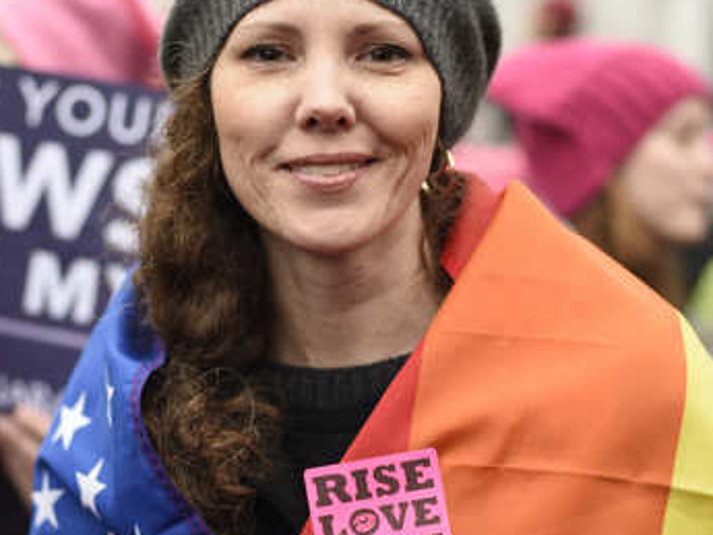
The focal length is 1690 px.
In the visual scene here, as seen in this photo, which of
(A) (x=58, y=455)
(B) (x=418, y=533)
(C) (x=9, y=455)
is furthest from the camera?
(C) (x=9, y=455)

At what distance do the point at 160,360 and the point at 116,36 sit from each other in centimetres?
132

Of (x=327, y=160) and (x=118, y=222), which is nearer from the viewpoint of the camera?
(x=327, y=160)

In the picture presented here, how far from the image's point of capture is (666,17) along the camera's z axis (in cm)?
737

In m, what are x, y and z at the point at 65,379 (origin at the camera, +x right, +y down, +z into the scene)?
(-0.51, 0.19, 2.93)

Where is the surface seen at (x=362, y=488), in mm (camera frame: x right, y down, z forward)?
(7, 258, 1961)

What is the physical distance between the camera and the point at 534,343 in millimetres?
2006

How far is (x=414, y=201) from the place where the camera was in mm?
2196

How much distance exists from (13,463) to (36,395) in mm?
125

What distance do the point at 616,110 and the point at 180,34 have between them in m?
1.97

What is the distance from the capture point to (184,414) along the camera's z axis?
7.03 feet

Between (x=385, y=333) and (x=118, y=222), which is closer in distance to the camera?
(x=385, y=333)

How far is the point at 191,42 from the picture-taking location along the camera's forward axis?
2275mm

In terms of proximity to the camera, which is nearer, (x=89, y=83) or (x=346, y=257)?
(x=346, y=257)

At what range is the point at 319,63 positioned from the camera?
208cm

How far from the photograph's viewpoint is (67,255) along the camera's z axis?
2951mm

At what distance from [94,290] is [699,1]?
16.3ft

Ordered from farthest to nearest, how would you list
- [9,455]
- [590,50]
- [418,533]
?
[590,50] > [9,455] > [418,533]

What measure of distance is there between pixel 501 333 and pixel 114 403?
524 mm

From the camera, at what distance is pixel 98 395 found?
225cm

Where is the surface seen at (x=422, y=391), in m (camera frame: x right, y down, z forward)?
(0.08, 0.15, 1.98)

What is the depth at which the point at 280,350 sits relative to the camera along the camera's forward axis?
2.31m

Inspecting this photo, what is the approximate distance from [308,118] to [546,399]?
45 centimetres
